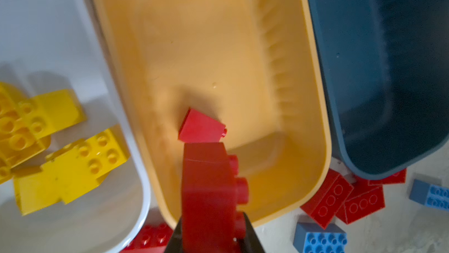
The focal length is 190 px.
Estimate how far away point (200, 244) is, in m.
0.07
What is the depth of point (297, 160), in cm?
20.1
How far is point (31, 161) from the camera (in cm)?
17.4
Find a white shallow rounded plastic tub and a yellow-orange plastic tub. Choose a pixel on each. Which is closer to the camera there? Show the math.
White shallow rounded plastic tub: at (28, 44), depth ≈ 17.2 cm
Yellow-orange plastic tub: at (205, 19), depth ≈ 19.6 cm
Depths: 17.2 < 19.6
Closer to the camera: white shallow rounded plastic tub
